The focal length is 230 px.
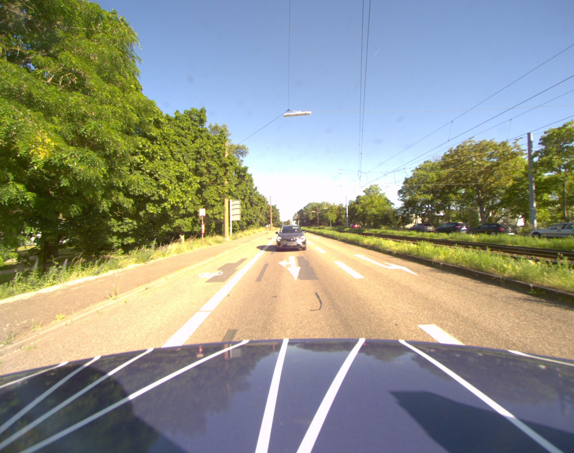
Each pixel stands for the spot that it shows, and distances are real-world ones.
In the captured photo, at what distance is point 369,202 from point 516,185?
3622 cm

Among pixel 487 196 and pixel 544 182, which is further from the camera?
pixel 487 196

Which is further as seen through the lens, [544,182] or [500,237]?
[544,182]

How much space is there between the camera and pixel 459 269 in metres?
6.77

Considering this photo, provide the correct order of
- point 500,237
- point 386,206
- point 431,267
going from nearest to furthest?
point 431,267 < point 500,237 < point 386,206

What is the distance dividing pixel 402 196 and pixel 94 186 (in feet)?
151

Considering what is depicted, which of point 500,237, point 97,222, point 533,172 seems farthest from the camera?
point 533,172

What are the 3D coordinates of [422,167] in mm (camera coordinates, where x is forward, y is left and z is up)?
(42128, -25308, 10918)

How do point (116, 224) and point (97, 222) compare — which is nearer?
point (97, 222)

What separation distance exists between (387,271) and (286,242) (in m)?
6.71

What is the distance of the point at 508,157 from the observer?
26.8 meters

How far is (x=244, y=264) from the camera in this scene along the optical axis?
10.2m

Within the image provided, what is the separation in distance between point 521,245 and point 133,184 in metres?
18.8

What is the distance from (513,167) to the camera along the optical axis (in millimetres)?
28819

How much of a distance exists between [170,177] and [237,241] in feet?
47.5

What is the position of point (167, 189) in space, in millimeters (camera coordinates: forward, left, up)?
(9822, 5206, 1616)

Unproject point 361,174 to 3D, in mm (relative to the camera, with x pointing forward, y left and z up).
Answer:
(25136, -8298, 5839)

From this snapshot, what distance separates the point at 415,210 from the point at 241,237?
3788cm

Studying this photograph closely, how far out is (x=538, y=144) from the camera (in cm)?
2339

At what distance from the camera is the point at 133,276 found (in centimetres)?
785

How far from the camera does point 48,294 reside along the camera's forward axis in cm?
587

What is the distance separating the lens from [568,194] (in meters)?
23.0

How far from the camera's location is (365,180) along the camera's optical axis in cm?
2512
